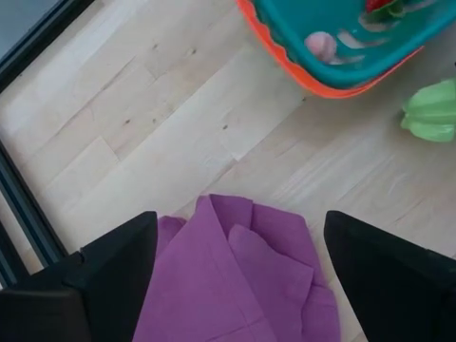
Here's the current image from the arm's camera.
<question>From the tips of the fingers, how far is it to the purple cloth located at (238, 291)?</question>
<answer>About 0.14 m</answer>
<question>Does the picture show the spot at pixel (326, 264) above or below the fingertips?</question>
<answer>Below</answer>
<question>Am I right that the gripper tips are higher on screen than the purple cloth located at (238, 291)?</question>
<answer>Yes</answer>
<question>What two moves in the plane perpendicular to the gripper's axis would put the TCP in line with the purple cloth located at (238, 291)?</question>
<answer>Right 0.01 m, down 0.10 m</answer>
